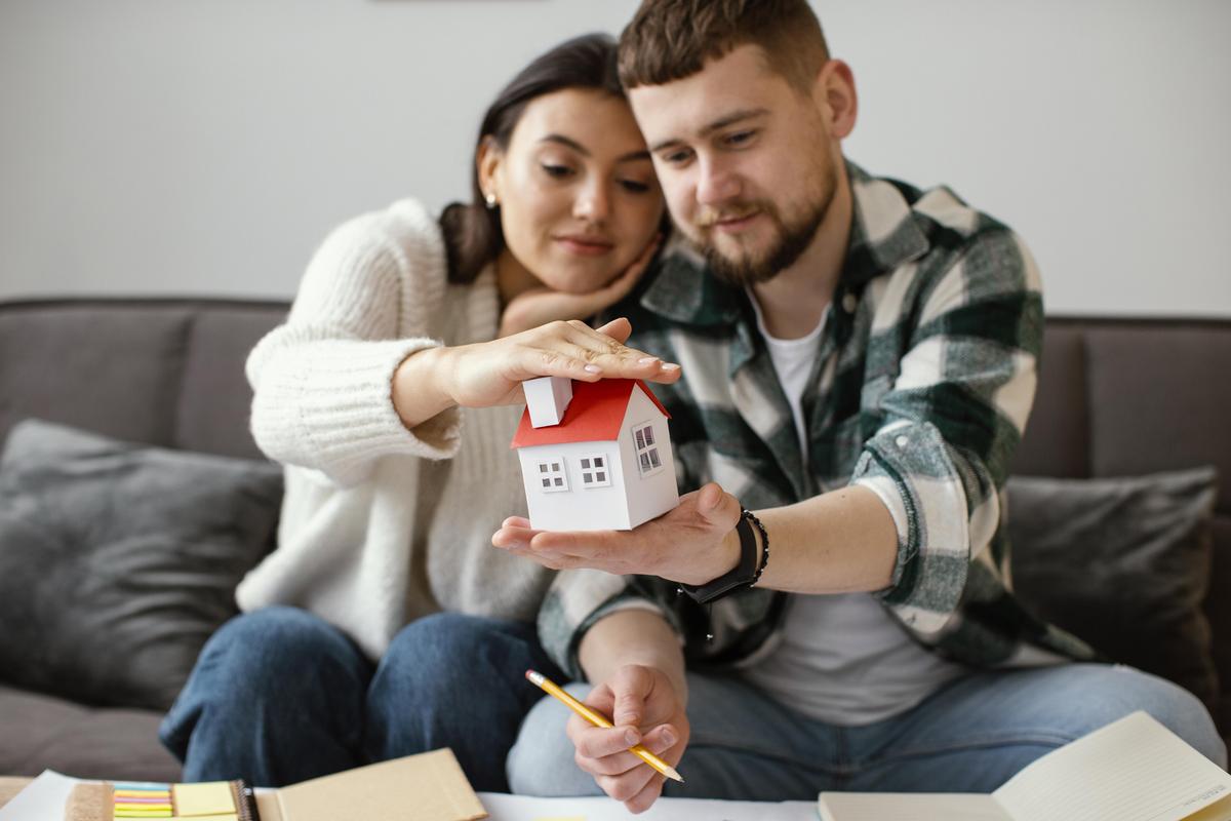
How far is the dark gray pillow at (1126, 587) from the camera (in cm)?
151.6
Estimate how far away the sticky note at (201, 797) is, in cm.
92.1
